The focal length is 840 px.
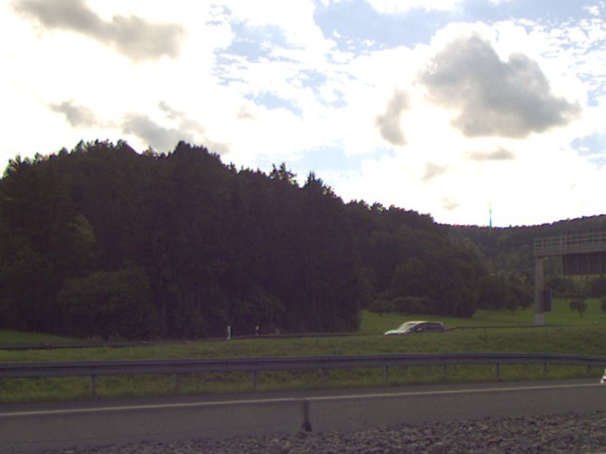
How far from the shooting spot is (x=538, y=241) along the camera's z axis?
257ft

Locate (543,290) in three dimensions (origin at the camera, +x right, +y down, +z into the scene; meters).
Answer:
(22.26, 5.77, 78.85)

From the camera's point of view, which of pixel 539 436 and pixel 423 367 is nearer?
pixel 539 436

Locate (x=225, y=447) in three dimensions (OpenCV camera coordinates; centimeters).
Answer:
(-45, 123, 479)

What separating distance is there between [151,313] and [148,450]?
70971 millimetres

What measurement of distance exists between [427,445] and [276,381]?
1526 centimetres

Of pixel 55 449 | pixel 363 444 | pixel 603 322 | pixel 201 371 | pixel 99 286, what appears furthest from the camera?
pixel 99 286

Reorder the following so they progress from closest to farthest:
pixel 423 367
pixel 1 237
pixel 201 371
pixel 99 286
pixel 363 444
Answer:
1. pixel 363 444
2. pixel 201 371
3. pixel 423 367
4. pixel 99 286
5. pixel 1 237

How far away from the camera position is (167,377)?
1880 cm

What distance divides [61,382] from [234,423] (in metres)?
13.1

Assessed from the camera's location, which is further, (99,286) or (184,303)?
(184,303)

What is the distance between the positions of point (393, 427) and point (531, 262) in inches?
2993

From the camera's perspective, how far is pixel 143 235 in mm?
75607

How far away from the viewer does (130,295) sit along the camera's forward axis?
7226 centimetres

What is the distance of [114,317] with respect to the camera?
240ft

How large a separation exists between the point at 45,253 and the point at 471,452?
77.0 m

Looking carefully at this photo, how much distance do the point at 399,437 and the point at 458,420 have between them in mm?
893

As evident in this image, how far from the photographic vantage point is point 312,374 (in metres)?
21.1

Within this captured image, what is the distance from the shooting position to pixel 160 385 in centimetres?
1862

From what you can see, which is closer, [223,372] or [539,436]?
[539,436]

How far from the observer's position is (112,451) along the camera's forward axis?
464 centimetres

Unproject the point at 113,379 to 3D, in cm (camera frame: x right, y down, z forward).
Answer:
(-484, 374, 2118)

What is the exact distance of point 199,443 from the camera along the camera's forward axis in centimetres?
497
